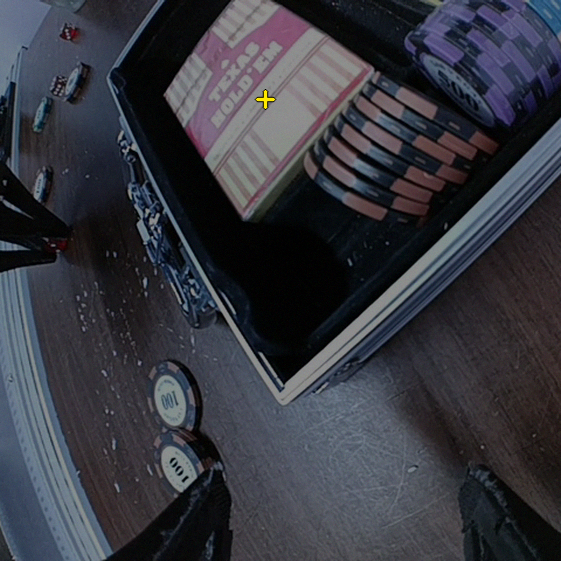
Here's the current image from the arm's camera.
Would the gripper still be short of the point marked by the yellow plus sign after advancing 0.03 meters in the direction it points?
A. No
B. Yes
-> B
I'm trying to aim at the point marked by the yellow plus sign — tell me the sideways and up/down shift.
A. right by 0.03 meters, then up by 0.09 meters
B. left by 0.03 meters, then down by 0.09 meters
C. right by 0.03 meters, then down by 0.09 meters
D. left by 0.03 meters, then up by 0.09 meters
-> D
